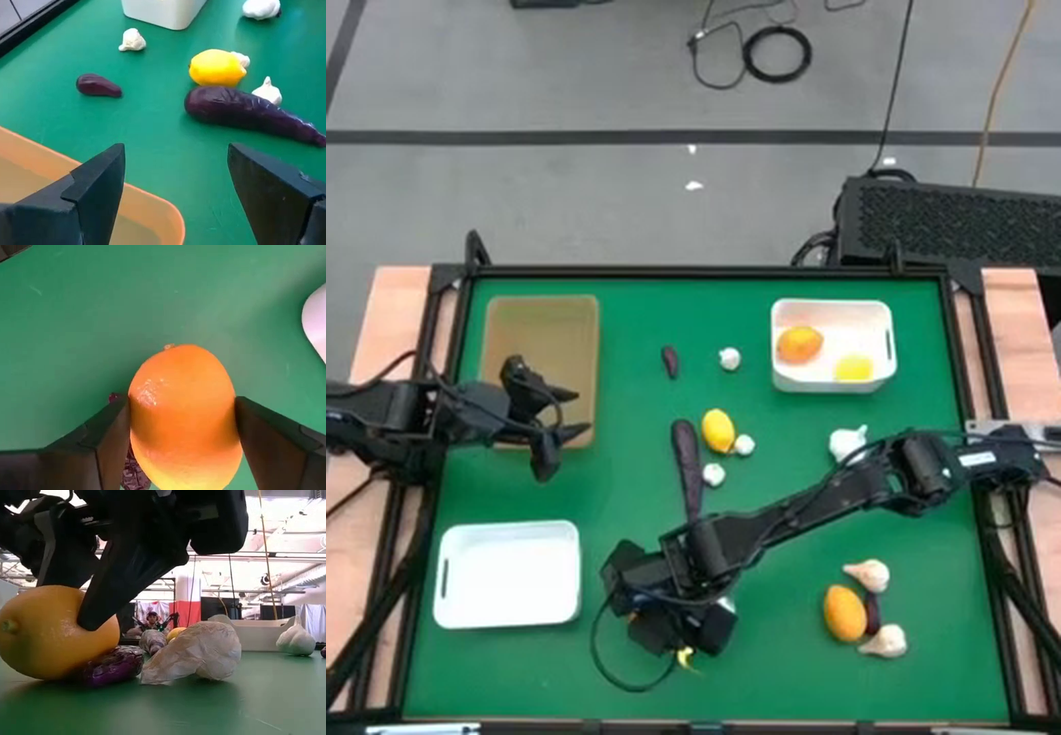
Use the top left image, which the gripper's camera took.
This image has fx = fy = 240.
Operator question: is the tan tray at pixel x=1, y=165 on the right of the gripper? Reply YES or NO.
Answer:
NO
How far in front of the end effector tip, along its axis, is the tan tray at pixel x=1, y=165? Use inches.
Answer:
4.6 inches
